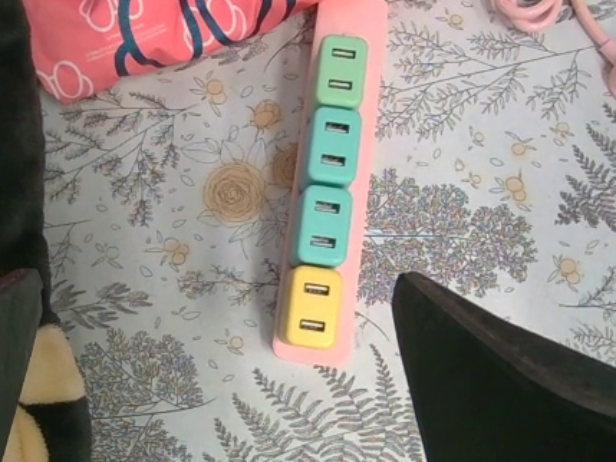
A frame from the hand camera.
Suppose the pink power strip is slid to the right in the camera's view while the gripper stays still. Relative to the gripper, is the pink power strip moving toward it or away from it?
Away from it.
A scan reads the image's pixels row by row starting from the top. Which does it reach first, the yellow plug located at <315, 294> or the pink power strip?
The pink power strip.
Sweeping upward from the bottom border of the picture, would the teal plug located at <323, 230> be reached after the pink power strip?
No.
